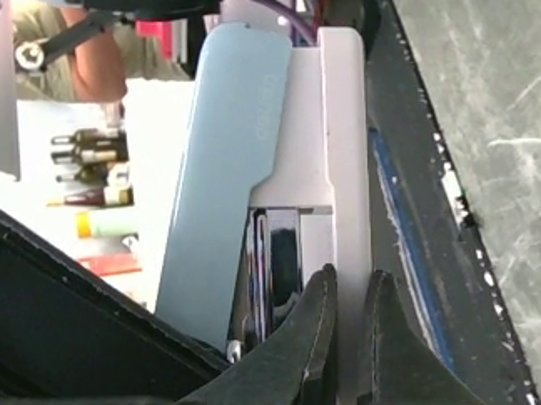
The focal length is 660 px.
Which of these is closer to the viewer: the spot at (236, 217) or the spot at (418, 79)?

The spot at (236, 217)

What's the depth to the spot at (386, 17)?

Around 0.35 m

distance from camera to the spot at (359, 274)?

Around 0.13 m

the depth at the spot at (212, 304)?

Around 0.14 m

